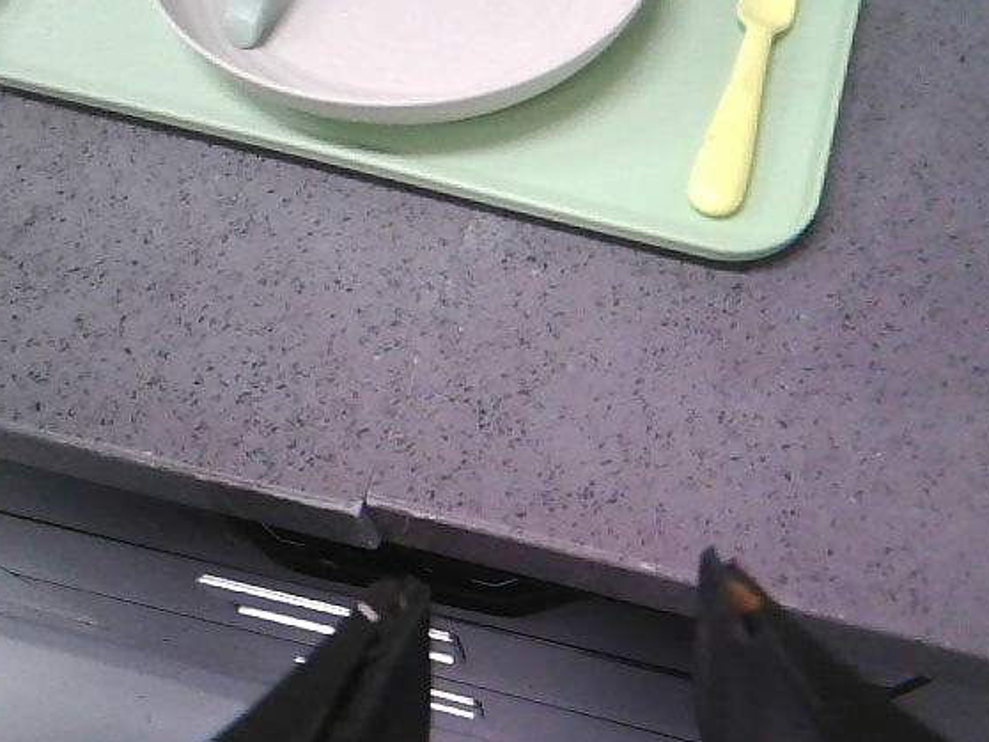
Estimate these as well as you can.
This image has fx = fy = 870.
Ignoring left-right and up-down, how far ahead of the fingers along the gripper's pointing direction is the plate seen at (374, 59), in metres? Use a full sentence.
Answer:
In the gripper's forward direction, the gap from the tips to the plate seen at (374, 59) measures 0.313 m.
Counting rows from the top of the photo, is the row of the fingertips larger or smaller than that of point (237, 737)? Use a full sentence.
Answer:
The row number is smaller for the fingertips.
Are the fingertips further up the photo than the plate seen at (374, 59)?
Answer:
Nope.
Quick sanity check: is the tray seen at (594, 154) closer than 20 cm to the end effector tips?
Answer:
Nope.
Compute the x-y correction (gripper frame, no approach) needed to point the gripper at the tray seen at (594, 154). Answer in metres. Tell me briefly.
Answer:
Move 0.017 m right and 0.039 m up.
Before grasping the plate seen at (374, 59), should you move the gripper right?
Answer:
Nope.
